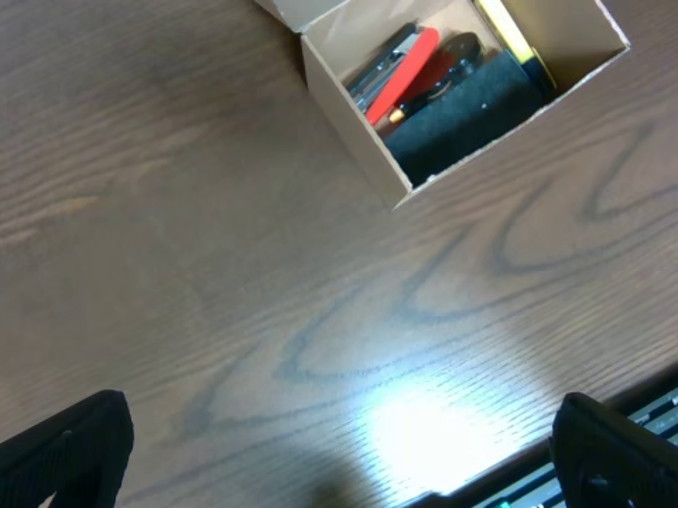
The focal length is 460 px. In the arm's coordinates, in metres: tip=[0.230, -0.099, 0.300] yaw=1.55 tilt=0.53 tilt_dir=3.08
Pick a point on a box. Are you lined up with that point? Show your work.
Box: at (345, 27)
Going straight down, the gripper lands at: (327, 319)
Error right in the image ≈ 0.011 m
Error up in the image ≈ 0.224 m
Image right, in the arm's axes = (cos(yaw), sin(yaw)) = (cos(1.55), sin(1.55)) = (0.021, 1.000)
Image up, in the arm's axes = (-sin(yaw), cos(yaw)) = (-1.000, 0.021)
Move = error right × image right + error up × image up = 0.011 × (0.021, 1.000) + 0.224 × (-1.000, 0.021) = (-0.224, 0.016) m
Target = tip + move = (0.230, -0.099) + (-0.224, 0.016) = (0.006, -0.083) m
Length of the move = √((-0.224)² + 0.016²) = 0.225 m
Lined up (within 0.02 m)? 0.225 ≥ 0.02, so no
